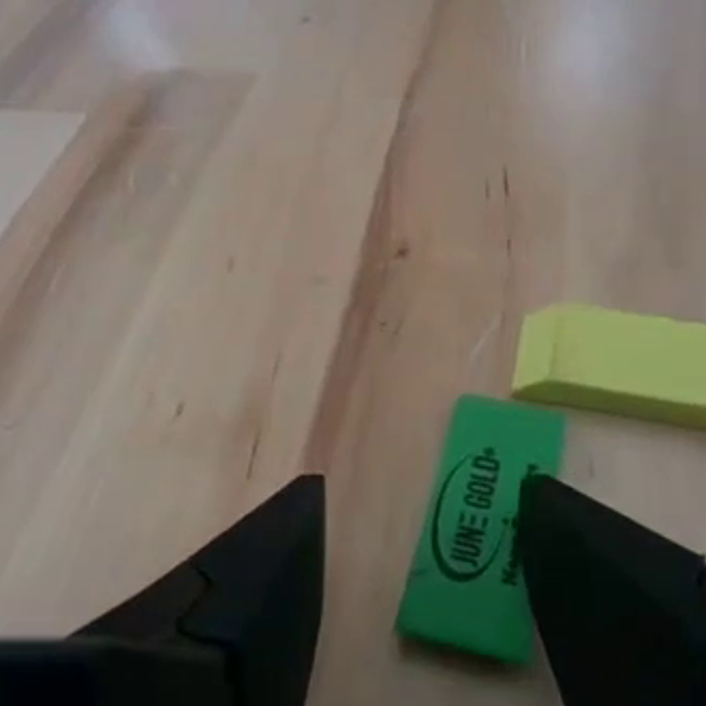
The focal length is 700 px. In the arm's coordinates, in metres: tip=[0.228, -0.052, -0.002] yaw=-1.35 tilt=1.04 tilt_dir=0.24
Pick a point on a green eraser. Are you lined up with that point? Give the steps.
Green eraser: at (482, 525)
Where the gripper would land if it went straight down: (430, 533)
Error right in the picture: about 0.008 m
Error up in the picture: about 0.001 m
Picture right, in the arm's axes = (cos(yaw), sin(yaw)) = (cos(-1.35), sin(-1.35)) = (0.219, -0.976)
Picture up, in the arm's axes = (-sin(yaw), cos(yaw)) = (0.976, 0.219)
Move = error right * picture right + error up * picture up = 0.008 * (0.219, -0.976) + 0.001 * (0.976, 0.219) = (0.003, -0.008) m
Goal = tip + move = (0.228, -0.052) + (0.003, -0.008) = (0.231, -0.060) m
Length of the move = sqrt(0.003^2 + (-0.008)^2) = 0.009 m
Lined up (within 0.02 m)? 0.009 < 0.02, so yes
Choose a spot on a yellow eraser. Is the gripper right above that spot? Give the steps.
Yellow eraser: at (657, 366)
Where the gripper would land if it went straight down: (430, 533)
Error right in the picture: about 0.045 m
Error up in the picture: about 0.032 m
Picture right, in the arm's axes = (cos(yaw), sin(yaw)) = (cos(-1.35), sin(-1.35)) = (0.219, -0.976)
Picture up, in the arm's axes = (-sin(yaw), cos(yaw)) = (0.976, 0.219)
Move = error right * picture right + error up * picture up = 0.045 * (0.219, -0.976) + 0.032 * (0.976, 0.219) = (0.041, -0.037) m
Goal = tip + move = (0.228, -0.052) + (0.041, -0.037) = (0.269, -0.089) m
Length of the move = sqrt(0.041^2 + (-0.037)^2) = 0.055 m
Lined up (within 0.02 m)? 0.055 >= 0.02, so no
